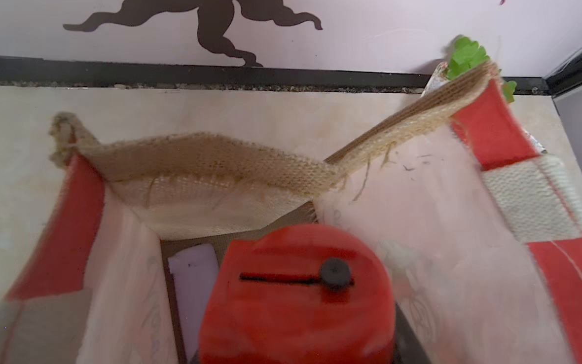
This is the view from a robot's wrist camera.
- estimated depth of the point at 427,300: 24.8 cm.
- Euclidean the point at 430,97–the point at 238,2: 22.6 cm.
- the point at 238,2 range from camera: 30.6 cm.
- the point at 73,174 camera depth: 9.0 cm.
